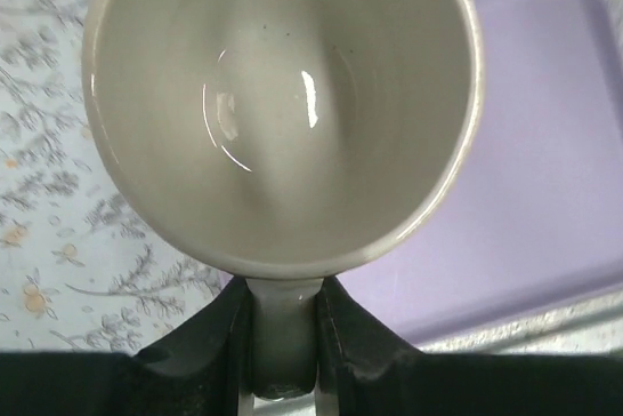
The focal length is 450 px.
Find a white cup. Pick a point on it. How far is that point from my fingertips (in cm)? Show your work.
Where the fingertips would meet: at (284, 273), depth ≈ 14.9 cm
White cup: at (284, 86), depth ≈ 13.0 cm
Ahead = object depth − fingertip depth = 13.0 − 14.9 = -1.9 cm
Right of the fingertips ≈ 0.0 cm
Down from the fingertips ≈ -5.7 cm
Straight-line distance = √(ahead² + right² + down²) = √((-1.9)² + 0.0² + (-5.7)²) = 6.0 cm
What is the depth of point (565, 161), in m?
0.312
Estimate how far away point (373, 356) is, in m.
0.075
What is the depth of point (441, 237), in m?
0.308
